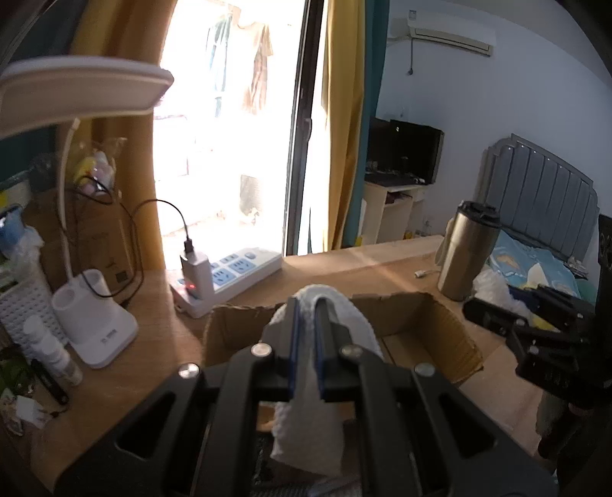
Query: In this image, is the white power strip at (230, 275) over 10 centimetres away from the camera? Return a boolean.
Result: True
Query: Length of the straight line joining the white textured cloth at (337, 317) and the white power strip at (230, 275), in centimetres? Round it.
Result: About 26 centimetres
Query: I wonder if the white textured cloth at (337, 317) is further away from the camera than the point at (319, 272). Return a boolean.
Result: False
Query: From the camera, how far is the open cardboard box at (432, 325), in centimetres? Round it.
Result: About 25 centimetres
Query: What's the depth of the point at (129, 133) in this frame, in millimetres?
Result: About 291 millimetres
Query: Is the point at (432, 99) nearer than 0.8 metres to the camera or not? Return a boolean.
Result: False
